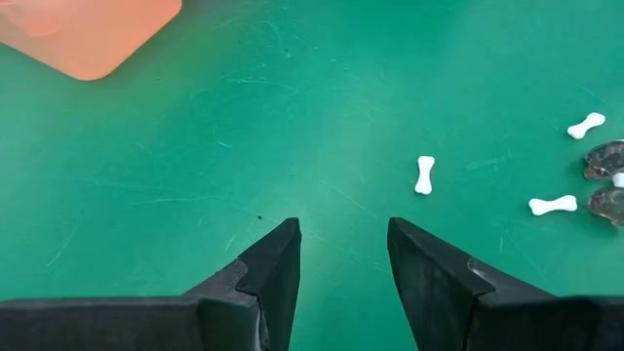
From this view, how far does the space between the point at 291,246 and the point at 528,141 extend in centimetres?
19.9

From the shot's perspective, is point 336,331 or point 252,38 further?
point 252,38

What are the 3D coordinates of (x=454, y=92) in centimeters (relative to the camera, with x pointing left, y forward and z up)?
(-10.2, 23.0, 6.2)

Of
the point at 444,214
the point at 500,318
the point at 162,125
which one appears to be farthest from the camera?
the point at 162,125

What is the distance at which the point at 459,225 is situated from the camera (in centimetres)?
18.4

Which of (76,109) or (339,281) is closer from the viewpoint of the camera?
(339,281)

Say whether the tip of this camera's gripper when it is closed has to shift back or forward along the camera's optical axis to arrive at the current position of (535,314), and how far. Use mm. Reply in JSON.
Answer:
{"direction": "back", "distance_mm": 66}

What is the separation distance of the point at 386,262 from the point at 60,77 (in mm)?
277

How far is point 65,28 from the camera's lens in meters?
0.203

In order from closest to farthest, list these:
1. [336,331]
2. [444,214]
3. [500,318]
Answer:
[500,318], [336,331], [444,214]

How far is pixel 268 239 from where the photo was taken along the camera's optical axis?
0.290ft

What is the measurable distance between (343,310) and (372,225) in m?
0.050

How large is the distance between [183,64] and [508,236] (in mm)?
256

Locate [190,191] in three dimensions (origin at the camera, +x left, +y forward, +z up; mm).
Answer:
(78, 198, -9)

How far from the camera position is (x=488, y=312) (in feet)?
0.177

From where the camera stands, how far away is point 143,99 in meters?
0.232

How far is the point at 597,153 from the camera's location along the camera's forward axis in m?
0.195

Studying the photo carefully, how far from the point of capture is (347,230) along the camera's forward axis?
0.185 metres

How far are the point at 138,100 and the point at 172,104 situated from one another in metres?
0.026

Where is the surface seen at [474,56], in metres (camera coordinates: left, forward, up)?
(-0.125, 0.245, 0.095)

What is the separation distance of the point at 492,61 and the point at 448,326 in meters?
0.239

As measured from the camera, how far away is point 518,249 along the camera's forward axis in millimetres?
178

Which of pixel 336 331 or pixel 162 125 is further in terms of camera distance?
pixel 162 125

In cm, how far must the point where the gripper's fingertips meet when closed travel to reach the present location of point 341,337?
8.0

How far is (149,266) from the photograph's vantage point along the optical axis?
6.97 inches

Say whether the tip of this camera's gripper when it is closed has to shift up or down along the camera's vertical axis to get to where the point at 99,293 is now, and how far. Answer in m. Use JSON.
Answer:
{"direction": "down", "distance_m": 0.045}

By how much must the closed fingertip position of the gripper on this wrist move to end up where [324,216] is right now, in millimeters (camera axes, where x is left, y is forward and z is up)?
(5, 79, -5)
